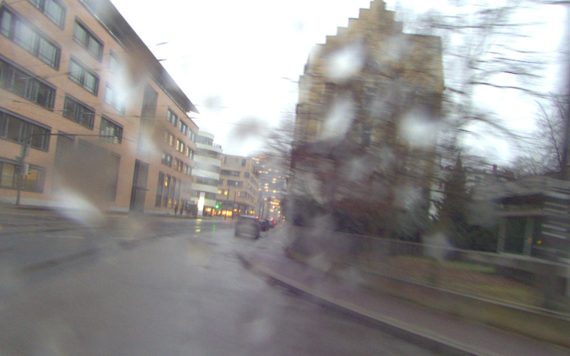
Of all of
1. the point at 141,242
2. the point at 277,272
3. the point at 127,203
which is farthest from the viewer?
the point at 127,203

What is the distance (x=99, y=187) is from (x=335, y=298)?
44.1 metres

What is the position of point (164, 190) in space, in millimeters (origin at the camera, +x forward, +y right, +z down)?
(70150, -20834, 1990)

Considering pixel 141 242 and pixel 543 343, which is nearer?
pixel 543 343

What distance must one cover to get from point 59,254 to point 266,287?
16.3 ft

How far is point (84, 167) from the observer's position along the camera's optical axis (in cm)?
4250

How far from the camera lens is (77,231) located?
15693 mm

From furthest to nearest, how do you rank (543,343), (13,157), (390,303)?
(13,157)
(390,303)
(543,343)

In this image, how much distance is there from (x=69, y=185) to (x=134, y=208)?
71.6 ft

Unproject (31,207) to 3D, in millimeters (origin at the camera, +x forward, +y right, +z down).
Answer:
(30139, -19281, 2156)

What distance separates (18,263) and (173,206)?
7105 centimetres

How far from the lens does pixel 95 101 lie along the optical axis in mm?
43643

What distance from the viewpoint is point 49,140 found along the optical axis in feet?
117

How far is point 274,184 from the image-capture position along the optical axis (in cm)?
1682

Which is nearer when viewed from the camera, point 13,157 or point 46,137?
point 13,157

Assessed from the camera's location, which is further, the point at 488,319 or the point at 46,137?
the point at 46,137

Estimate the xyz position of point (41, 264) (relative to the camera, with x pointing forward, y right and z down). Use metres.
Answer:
(7.77, -4.82, 1.64)

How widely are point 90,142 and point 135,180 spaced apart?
1899 centimetres

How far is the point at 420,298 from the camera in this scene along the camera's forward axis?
353 inches

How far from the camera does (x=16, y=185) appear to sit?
32464 mm

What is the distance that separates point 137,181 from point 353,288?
188 ft

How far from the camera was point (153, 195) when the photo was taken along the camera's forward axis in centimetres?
6453

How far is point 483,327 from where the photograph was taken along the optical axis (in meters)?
7.40
